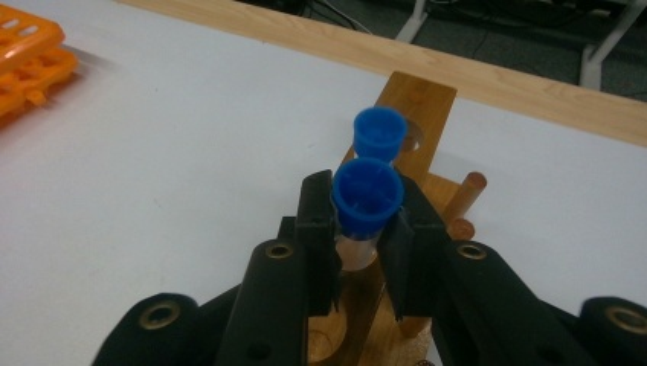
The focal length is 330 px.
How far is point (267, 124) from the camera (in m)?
0.275
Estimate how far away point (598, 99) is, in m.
0.330
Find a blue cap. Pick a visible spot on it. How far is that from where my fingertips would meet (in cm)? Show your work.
Where the fingertips would meet: at (349, 202), depth ≈ 11.2 cm
Blue cap: at (366, 183), depth ≈ 8.3 cm
Ahead = object depth - fingertip depth = 8.3 - 11.2 = -2.9 cm
Right of the fingertips ≈ 0.2 cm
Down from the fingertips ≈ -0.6 cm
Straight-line distance = √(ahead² + right² + down²) = √((-2.9)² + 0.2² + (-0.6)²) = 3.0 cm
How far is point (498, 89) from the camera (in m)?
0.338
